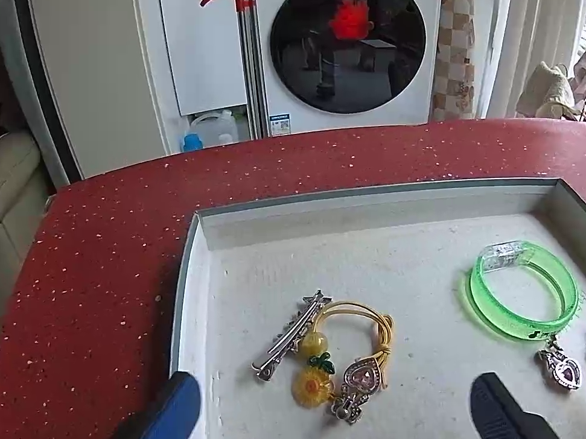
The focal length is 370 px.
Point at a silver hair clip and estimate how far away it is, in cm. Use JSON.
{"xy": [288, 341], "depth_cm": 19.6}
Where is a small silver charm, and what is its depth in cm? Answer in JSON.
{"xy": [563, 368], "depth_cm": 18.1}
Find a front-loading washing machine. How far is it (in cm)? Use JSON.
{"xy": [348, 1], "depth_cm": 88.7}
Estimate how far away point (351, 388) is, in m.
0.173
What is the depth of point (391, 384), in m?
0.186
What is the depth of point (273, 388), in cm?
18.6
